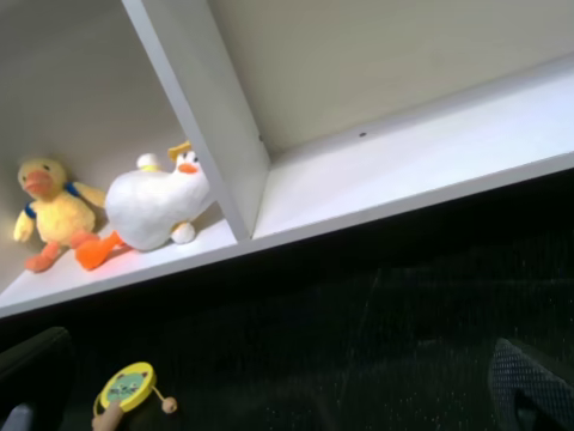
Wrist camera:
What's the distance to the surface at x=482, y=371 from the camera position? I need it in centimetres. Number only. 25.8
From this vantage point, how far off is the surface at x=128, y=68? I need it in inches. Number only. 15.9
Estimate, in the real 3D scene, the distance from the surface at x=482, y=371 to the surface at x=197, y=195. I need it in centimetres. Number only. 25.1
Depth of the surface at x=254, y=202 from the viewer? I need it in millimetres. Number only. 360
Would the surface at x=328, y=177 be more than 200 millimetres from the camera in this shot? yes
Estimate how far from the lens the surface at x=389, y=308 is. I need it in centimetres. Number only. 33.0
